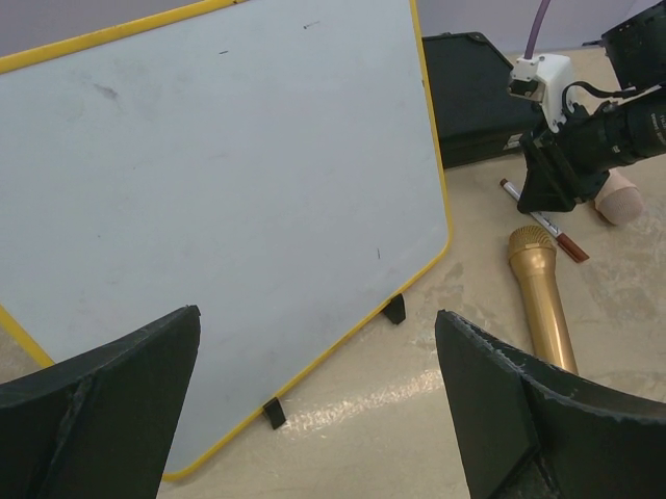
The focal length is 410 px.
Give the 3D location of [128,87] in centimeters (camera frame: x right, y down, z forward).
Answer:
(-11.3, -8.8, 21.4)

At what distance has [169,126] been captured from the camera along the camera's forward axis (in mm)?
232

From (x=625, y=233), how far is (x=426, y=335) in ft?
1.066

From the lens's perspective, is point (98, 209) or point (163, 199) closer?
point (98, 209)

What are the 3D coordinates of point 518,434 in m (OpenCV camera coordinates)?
(0.038, 0.039, 0.086)

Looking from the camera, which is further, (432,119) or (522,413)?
(432,119)

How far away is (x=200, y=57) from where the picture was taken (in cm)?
23.3

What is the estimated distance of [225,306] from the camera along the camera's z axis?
28.4cm

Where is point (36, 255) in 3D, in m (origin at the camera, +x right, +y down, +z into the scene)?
(-0.156, 0.001, 0.207)

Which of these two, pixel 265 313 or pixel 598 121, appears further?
pixel 598 121

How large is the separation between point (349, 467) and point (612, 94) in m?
0.421

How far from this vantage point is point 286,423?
0.345 metres

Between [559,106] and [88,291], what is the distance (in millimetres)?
439

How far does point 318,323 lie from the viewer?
1.133ft

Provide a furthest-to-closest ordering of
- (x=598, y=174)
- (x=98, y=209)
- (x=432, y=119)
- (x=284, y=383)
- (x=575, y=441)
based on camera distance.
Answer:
(x=598, y=174) → (x=432, y=119) → (x=284, y=383) → (x=98, y=209) → (x=575, y=441)

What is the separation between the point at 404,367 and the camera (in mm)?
386

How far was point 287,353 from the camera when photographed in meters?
0.331

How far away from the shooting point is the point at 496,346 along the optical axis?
0.355 ft

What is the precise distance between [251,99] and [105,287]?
0.473 feet

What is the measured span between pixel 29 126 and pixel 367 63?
8.79 inches

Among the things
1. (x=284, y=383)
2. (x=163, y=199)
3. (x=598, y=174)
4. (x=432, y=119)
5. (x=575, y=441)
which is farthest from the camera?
(x=598, y=174)

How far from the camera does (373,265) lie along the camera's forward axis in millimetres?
370

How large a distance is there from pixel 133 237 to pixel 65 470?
18.1cm
